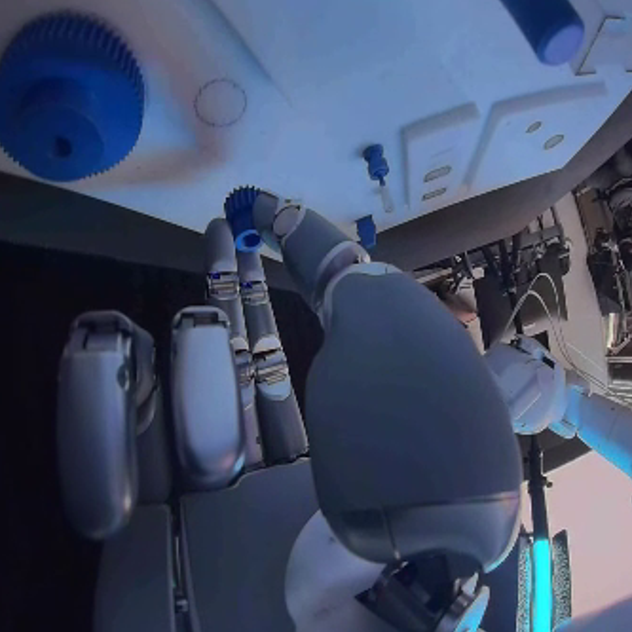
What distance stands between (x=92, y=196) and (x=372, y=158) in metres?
0.173

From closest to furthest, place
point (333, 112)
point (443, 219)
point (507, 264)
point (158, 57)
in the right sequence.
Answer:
point (158, 57) < point (333, 112) < point (443, 219) < point (507, 264)

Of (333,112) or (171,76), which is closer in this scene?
(171,76)

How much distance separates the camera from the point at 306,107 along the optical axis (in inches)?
4.19

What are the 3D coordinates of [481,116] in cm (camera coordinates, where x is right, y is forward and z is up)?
(10.9, 12.9, 10.4)

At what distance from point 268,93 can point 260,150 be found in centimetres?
3.5

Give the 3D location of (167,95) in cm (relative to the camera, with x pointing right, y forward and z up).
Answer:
(-5.8, 7.7, 7.0)

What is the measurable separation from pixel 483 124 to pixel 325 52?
12.9cm

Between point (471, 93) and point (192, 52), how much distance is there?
0.144m

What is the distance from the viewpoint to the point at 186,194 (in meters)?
0.142

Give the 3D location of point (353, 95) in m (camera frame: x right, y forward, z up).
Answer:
(0.018, 0.104, 0.084)

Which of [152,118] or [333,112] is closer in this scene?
[152,118]

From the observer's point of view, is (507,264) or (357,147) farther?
(507,264)

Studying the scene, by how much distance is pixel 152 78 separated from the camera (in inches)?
2.65

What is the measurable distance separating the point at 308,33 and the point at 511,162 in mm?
218

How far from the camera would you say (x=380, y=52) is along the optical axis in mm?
81

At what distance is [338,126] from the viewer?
0.407 feet

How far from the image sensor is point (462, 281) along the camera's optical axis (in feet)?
4.511

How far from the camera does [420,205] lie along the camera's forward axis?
0.242 m

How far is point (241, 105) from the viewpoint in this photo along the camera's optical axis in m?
0.095

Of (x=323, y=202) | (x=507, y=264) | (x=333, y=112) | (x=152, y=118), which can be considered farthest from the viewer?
(x=507, y=264)

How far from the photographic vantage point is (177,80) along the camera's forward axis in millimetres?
73

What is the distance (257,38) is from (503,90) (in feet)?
0.474
